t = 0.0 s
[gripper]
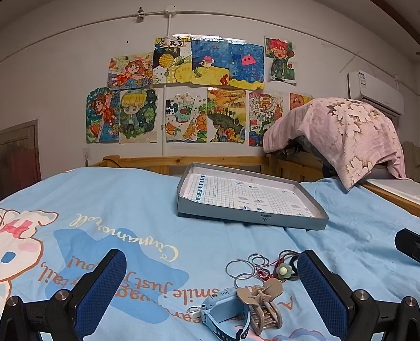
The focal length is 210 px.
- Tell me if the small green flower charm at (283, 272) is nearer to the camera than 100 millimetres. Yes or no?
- No
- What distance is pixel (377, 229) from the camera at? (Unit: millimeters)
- About 322 millimetres
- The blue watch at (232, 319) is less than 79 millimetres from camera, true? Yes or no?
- No
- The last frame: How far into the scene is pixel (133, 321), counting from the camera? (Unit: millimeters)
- About 150 millimetres
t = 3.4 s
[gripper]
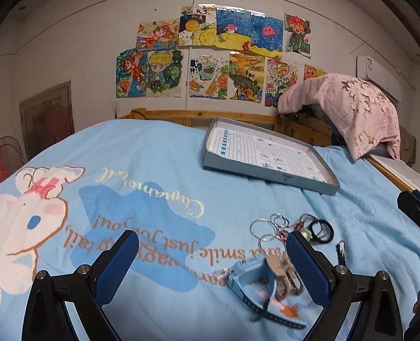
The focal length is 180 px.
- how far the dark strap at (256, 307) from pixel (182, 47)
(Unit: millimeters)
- About 1331 millimetres
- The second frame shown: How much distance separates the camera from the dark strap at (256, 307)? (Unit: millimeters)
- About 135 millimetres
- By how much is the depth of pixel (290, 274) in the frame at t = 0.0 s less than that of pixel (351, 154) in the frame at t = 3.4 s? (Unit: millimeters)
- 212 millimetres
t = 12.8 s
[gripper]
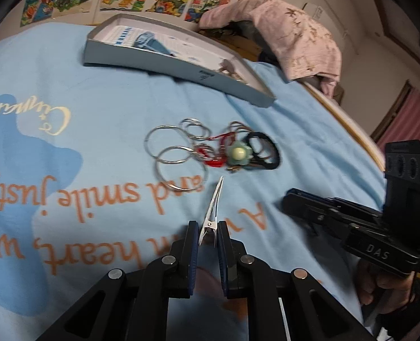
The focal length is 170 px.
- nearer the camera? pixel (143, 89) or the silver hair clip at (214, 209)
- The silver hair clip at (214, 209)
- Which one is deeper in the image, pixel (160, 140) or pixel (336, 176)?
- Pixel (336, 176)
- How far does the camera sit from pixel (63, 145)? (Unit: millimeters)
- About 102 millimetres
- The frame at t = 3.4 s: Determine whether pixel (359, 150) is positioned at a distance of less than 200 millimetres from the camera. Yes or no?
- No
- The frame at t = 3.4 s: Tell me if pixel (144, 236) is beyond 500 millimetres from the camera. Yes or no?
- No
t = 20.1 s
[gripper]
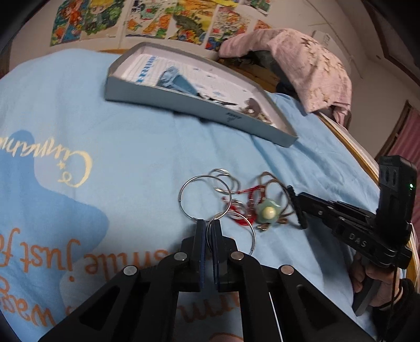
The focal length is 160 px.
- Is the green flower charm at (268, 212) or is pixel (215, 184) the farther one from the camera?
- Pixel (215, 184)
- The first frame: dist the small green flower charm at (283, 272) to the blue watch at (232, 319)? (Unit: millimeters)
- About 106 millimetres
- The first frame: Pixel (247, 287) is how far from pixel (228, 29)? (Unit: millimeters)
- About 1510 millimetres
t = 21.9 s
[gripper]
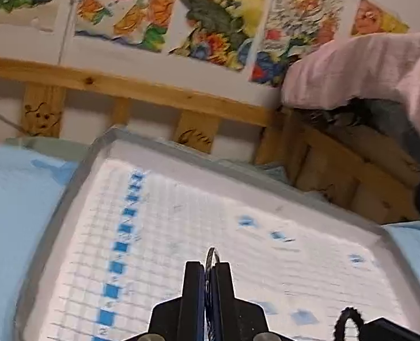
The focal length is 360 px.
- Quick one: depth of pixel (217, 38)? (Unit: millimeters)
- About 991 millimetres
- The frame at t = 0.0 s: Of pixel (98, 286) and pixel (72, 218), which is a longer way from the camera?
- Pixel (72, 218)
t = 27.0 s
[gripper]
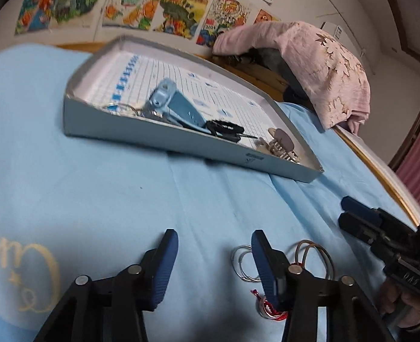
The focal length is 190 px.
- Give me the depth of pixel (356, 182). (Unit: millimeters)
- About 279 millimetres
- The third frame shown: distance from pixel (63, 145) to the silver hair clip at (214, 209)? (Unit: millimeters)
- About 132 millimetres
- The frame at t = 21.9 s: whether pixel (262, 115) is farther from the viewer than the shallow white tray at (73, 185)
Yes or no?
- Yes
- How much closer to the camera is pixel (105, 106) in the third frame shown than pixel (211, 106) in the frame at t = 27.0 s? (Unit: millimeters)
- 115 millimetres
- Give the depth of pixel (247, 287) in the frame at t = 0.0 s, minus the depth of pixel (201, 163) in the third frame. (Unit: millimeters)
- 91 millimetres
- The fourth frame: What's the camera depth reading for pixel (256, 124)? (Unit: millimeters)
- About 233 millimetres
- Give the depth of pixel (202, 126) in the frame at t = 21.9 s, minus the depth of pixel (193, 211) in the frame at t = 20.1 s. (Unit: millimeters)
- 907 millimetres
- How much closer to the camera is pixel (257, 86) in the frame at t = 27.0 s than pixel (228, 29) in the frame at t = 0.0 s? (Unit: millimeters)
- 442 millimetres
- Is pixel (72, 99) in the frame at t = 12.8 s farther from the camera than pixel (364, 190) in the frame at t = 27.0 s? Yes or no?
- No
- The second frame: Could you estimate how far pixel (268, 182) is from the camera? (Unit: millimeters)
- About 376 millimetres
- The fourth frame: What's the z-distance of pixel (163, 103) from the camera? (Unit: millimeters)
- About 184 millimetres
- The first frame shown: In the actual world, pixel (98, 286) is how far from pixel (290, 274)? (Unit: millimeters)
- About 270 millimetres
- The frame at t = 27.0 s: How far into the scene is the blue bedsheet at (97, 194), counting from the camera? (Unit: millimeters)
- About 107 millimetres
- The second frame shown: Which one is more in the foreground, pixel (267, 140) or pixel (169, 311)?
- Pixel (169, 311)
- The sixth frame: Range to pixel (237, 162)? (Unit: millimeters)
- About 193 millimetres
